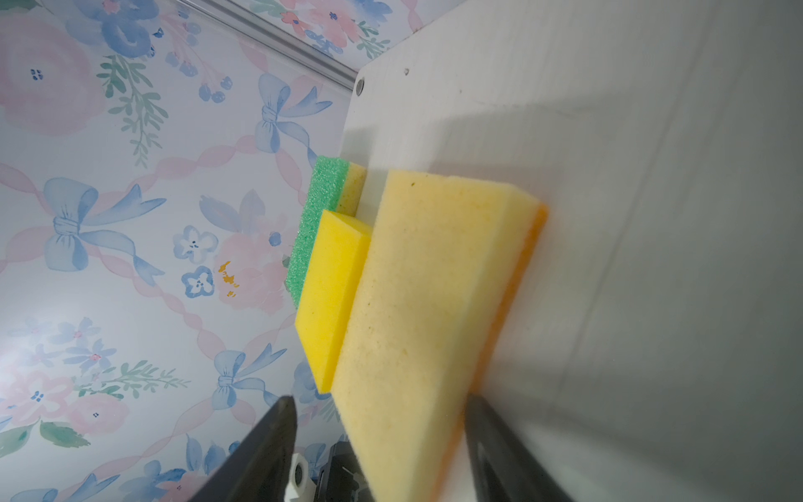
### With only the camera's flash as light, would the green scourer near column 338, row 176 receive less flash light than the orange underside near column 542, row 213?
yes

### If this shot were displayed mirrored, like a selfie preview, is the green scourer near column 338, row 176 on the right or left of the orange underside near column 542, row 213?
right

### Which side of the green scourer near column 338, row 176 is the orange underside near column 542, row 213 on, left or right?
right

